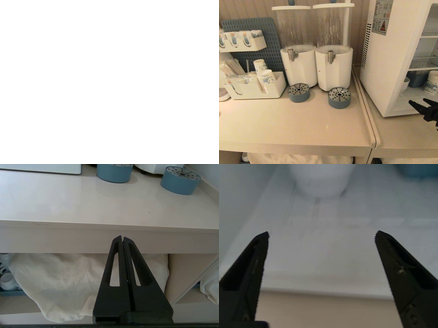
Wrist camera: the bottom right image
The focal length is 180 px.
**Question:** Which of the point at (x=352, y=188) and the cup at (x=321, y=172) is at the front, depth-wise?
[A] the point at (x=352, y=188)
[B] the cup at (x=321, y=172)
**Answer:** B

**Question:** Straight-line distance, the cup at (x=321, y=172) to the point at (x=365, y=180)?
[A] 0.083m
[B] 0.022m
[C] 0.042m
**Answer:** A

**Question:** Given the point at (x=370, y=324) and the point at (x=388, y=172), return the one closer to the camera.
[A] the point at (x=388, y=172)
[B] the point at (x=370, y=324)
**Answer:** B

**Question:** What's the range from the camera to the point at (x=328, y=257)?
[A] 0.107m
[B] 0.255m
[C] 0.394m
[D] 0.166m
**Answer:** D

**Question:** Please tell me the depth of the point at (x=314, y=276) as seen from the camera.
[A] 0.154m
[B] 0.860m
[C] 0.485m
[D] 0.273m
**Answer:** A

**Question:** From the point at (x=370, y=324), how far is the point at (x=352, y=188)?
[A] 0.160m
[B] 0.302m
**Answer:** A

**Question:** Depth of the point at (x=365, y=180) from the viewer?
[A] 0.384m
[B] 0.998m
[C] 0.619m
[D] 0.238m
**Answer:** D

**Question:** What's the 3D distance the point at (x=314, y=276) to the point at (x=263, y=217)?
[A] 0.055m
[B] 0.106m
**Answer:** B

